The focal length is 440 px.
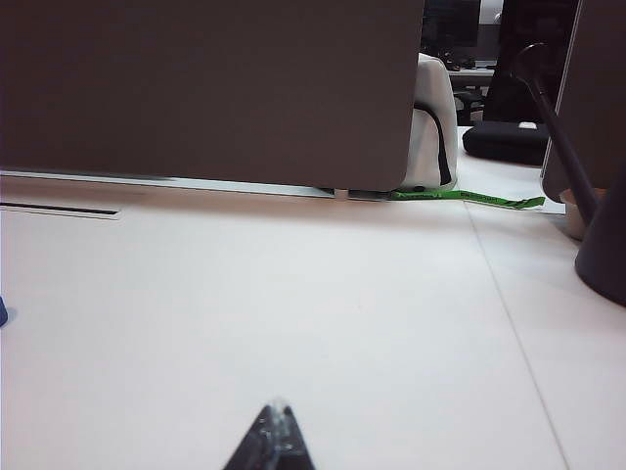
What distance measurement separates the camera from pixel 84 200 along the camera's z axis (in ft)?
2.314

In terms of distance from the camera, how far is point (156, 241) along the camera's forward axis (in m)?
0.574

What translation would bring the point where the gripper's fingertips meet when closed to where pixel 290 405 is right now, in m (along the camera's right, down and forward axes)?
(-0.012, 0.088, 0.228)

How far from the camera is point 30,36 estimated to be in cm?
68.0

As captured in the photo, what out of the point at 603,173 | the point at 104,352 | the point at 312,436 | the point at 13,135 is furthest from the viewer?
the point at 13,135

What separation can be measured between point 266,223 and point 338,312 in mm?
236

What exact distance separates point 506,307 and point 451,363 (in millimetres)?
117

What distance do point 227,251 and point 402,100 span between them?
331mm

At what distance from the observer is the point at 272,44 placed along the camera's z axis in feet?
2.087

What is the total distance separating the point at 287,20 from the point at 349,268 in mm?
362

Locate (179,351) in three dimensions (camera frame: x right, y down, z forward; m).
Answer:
(-0.118, 0.099, 0.377)

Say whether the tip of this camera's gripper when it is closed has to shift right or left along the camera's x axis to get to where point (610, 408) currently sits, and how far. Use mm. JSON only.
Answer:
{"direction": "right", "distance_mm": 224}

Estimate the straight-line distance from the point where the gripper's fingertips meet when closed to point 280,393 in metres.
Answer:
0.254

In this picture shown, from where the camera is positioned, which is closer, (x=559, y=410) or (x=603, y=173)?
(x=559, y=410)

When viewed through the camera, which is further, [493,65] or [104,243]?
[493,65]

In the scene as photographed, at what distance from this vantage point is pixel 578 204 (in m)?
0.556

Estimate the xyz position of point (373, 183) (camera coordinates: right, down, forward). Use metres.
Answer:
(0.087, -0.079, 0.705)

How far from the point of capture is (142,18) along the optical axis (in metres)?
0.646

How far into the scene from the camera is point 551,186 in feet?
2.183

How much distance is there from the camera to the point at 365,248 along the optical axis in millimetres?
567

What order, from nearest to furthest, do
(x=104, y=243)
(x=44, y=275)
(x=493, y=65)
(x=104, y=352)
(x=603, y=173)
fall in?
1. (x=104, y=352)
2. (x=44, y=275)
3. (x=104, y=243)
4. (x=603, y=173)
5. (x=493, y=65)

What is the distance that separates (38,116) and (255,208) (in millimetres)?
400

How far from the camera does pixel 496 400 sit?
0.333m

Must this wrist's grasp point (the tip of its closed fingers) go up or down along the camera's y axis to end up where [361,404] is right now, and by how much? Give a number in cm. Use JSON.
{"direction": "down", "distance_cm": 8.8}

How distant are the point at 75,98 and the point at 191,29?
0.230 m

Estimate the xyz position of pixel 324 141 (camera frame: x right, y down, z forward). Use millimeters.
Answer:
(9, -142, 687)

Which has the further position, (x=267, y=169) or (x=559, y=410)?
(x=267, y=169)
